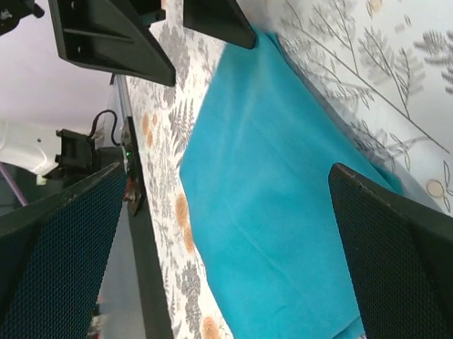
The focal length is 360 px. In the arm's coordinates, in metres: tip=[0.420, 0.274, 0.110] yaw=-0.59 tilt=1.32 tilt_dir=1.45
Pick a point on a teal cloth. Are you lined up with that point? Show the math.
Teal cloth: at (264, 147)
Spot straight below the gripper: (380, 174)
Error right in the image ≈ -0.077 m
Error up in the image ≈ 0.021 m
Image right, in the arm's axes = (cos(yaw), sin(yaw)) = (cos(-0.59), sin(-0.59)) = (0.831, -0.556)
Image up, in the arm's axes = (-sin(yaw), cos(yaw)) = (0.556, 0.831)
Move = error right × image right + error up × image up = -0.077 × (0.831, -0.556) + 0.021 × (0.556, 0.831) = (-0.052, 0.060) m
Target = tip + move = (0.420, 0.274) + (-0.052, 0.060) = (0.368, 0.334) m
Distance to move = √((-0.052)² + 0.060²) = 0.079 m
Lined up (within 0.02 m)? 0.079 ≥ 0.02, so no
